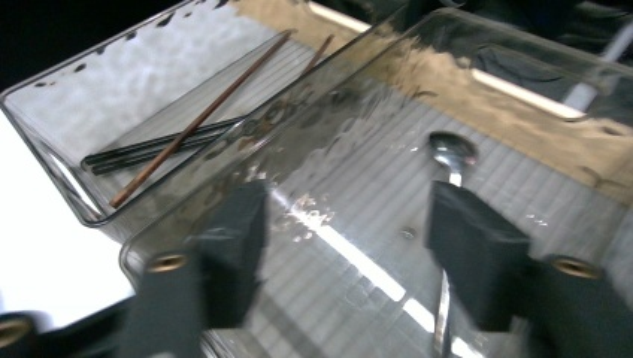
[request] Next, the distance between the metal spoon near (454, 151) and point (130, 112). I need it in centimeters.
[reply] 27.6 cm or so.
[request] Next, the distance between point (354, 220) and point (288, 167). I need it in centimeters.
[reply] 5.8 cm or so.
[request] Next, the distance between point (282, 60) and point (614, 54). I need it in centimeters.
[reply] 142.2 cm or so.
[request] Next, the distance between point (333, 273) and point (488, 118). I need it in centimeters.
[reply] 17.4 cm or so.
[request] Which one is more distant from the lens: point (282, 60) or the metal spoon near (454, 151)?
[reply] Point (282, 60), it's more distant.
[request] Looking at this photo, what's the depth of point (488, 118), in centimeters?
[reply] Approximately 25.6 cm.
